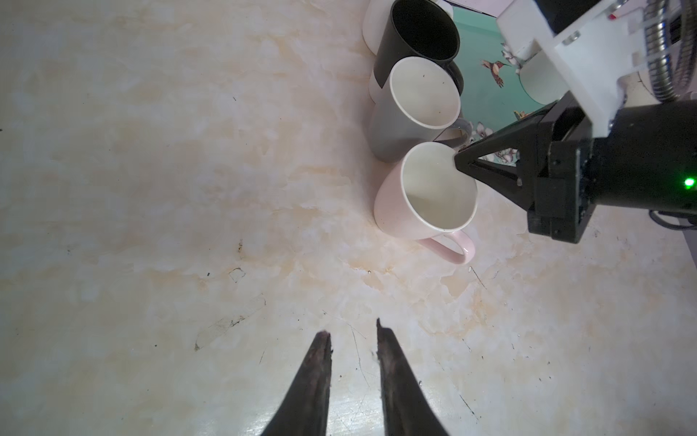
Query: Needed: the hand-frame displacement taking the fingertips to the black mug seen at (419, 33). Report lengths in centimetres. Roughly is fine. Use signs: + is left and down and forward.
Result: (-9, -13, 31)
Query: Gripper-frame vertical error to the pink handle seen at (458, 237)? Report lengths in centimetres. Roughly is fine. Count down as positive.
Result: 4
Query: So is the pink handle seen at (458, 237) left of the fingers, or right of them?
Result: right
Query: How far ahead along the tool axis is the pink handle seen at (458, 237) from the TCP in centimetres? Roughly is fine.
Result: 13
